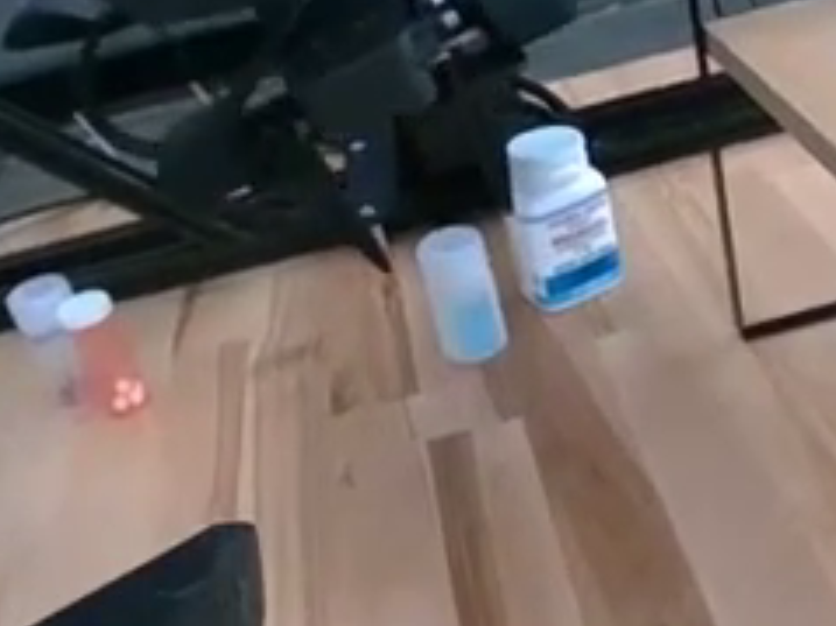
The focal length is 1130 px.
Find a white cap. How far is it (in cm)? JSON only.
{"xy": [29, 302], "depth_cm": 57.0}
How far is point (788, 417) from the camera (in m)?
0.469
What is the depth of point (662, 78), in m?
0.791
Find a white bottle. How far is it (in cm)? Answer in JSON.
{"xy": [557, 194], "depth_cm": 54.2}
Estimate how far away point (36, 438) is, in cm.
57.1
